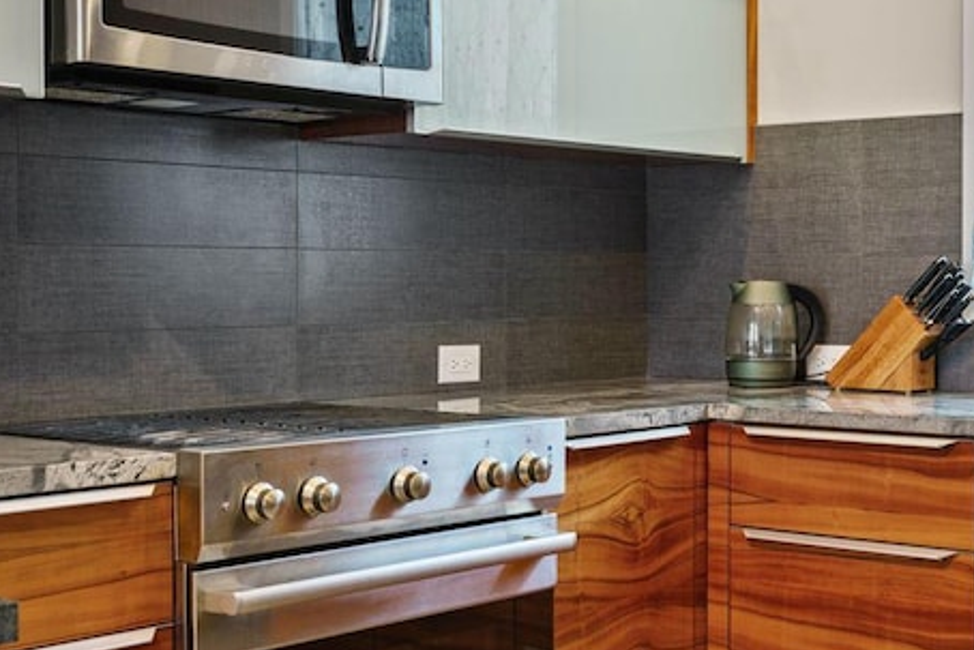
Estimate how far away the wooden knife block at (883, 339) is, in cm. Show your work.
Endpoints: (826, 375), (934, 375)
True size ≈ 22.3 cm
Apparent size = 934 - 826 = 108 px
Focal length ≈ 1670 px
Depth = focal length · true size / apparent size = 1670 · 22.3 / 108 = 344.8 cm
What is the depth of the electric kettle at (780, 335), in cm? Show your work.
Endpoints: (775, 280), (775, 388)
True size ≈ 23.2 cm
Apparent size = 388 - 280 = 108 px
Depth = focal length · true size / apparent size = 1670 · 23.2 / 108 = 358.7 cm
